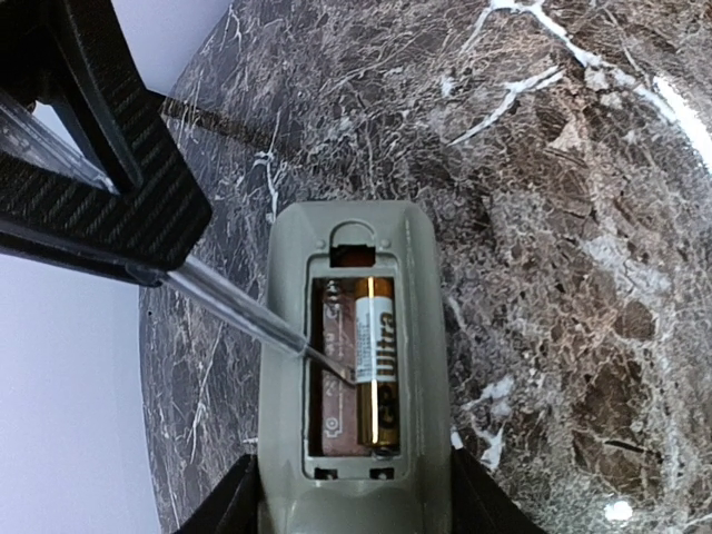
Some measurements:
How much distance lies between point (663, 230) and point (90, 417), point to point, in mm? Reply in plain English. The distance separating point (663, 230) and point (90, 417) is roughly 641 millimeters.
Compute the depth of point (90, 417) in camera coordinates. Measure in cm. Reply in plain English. Point (90, 417) has a depth from the camera of 44.1 centimeters.
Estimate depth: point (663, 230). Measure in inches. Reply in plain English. Point (663, 230) appears at a camera distance of 4.4 inches.
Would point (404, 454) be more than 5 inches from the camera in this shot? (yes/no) no
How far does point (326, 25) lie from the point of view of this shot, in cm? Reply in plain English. The camera is separated from point (326, 25) by 29.1 centimeters.
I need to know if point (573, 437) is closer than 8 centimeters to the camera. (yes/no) no
